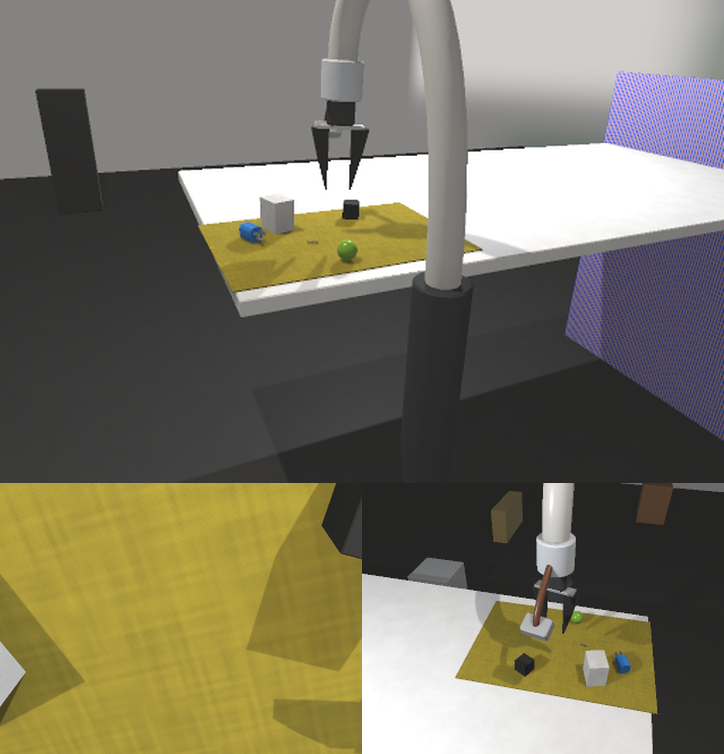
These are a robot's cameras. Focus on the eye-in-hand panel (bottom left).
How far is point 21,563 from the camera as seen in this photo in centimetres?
17.7

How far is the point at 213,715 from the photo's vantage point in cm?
19.3

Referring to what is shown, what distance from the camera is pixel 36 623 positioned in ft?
0.61

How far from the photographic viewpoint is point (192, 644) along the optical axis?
183mm

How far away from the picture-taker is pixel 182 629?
181 mm

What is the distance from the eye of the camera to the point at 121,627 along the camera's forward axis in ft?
0.60
